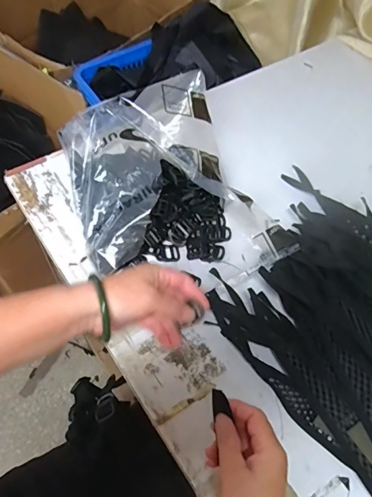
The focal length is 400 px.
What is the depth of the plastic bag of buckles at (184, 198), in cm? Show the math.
Opposite edges: (107, 101), (212, 290)
Physical span ≈ 30.4 cm
Span in the image = sqrt((212 - 107)^2 + (290 - 101)^2) = 216 px
Distance from the camera = focal length * physical span / span in the image = 400 * 30.4 / 216 = 56.3 cm
